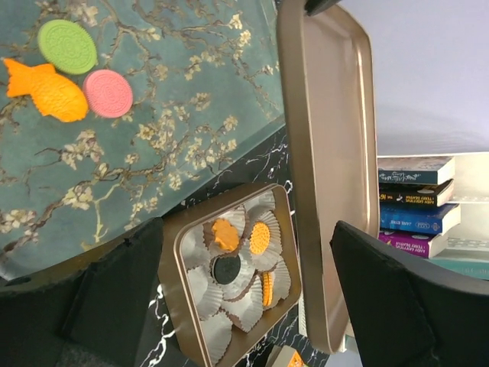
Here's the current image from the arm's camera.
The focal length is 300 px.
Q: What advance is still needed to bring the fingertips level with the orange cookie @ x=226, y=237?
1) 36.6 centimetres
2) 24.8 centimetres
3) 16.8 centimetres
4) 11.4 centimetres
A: 4)
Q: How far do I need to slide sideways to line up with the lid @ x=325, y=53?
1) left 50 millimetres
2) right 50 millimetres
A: 2)
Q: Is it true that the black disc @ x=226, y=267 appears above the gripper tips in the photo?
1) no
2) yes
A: 1)
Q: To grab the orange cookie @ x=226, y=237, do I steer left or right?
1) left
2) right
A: 1)
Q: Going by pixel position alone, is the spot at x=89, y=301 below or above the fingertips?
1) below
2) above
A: 1)
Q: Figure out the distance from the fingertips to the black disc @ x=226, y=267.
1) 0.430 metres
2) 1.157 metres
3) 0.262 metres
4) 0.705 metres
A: 3)
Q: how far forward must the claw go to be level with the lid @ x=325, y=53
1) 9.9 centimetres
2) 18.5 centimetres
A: 1)
